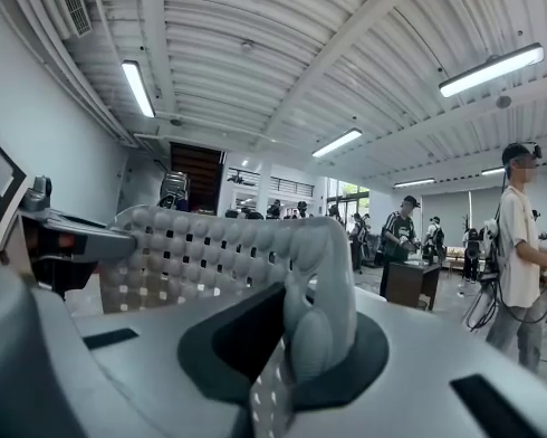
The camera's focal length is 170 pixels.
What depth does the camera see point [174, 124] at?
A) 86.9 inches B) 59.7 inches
A) 86.9 inches
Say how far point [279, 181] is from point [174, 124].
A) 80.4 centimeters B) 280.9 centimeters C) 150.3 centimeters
B) 280.9 centimeters
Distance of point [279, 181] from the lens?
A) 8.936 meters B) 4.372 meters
B) 4.372 meters
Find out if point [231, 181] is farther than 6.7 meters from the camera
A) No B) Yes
A) No
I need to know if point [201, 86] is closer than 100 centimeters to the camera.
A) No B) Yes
A) No
